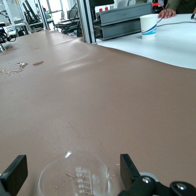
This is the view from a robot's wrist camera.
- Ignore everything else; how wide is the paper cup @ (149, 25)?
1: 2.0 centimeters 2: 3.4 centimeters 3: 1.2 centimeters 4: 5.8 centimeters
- 4
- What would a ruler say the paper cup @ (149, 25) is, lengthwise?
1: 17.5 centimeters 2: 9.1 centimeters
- 2
